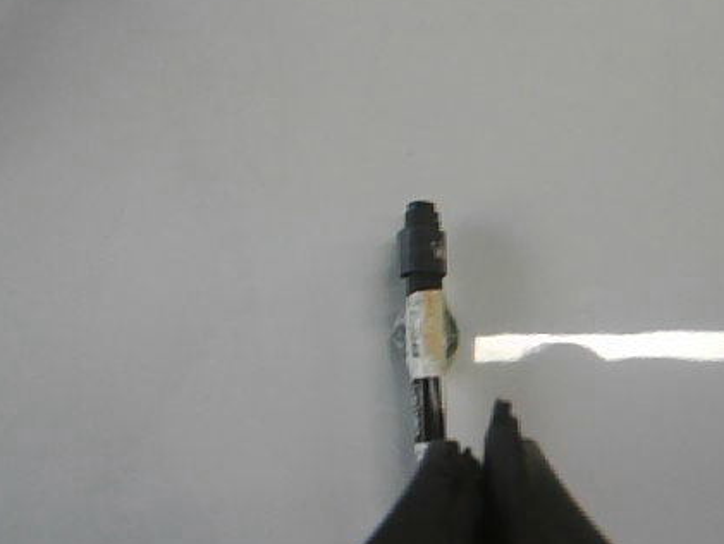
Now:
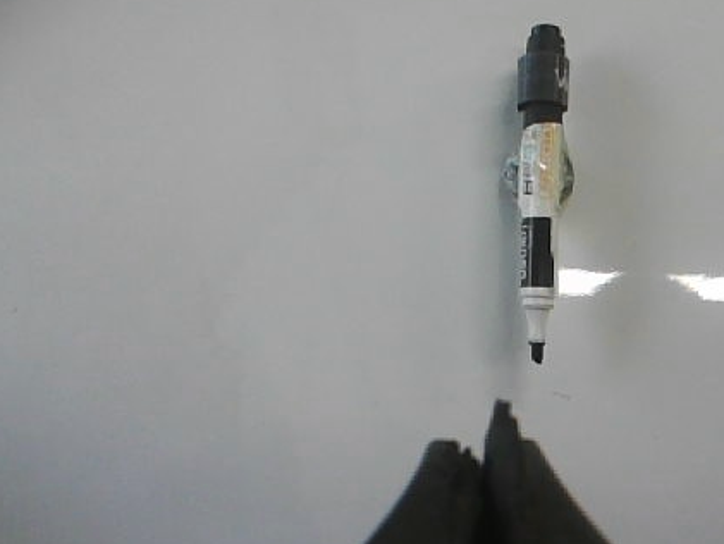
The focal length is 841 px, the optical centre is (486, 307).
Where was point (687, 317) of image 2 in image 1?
[570, 454]
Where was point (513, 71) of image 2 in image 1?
[393, 240]
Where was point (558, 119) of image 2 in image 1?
[438, 285]
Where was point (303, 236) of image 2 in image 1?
[202, 408]
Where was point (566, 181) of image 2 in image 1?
[451, 339]
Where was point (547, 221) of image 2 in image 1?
[436, 380]
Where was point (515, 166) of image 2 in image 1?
[402, 328]
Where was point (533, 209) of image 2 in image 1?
[422, 370]
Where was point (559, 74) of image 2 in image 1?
[436, 246]
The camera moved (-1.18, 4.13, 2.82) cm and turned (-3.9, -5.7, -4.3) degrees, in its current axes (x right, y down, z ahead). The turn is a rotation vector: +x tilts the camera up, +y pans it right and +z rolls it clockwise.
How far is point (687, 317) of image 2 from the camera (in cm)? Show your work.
In image 1: (570, 454)
Lens distortion: small
Corrected for the turn = (570, 454) rotated by (3.9, 5.7, 4.3) degrees = (645, 406)
Parallax in y = 406 - 317 = 89 px
Pixels from centre = 406 - 307 = 99 px
Depth = (focal length * move down - pixels from centre * move ahead) / parallax = (841 * 4.13 - 99 * 2.82) / 89 = (3473.33 - 279.18) / 89 = 3194.15 / 89 = 35.9 cm
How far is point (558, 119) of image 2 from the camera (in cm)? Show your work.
In image 1: (438, 285)
Lens distortion: small
Corrected for the turn = (438, 285) rotated by (3.9, 5.7, 4.3) degrees = (526, 227)
Parallax in y = 227 - 119 = 108 px
Pixels from centre = 227 - 307 = -80 px
Depth = (focal length * move down - pixels from centre * move ahead) / parallax = (841 * 4.13 - (-80) * 2.82) / 108 = (3473.33 - (-225.6)) / 108 = 3698.93 / 108 = 34.2 cm
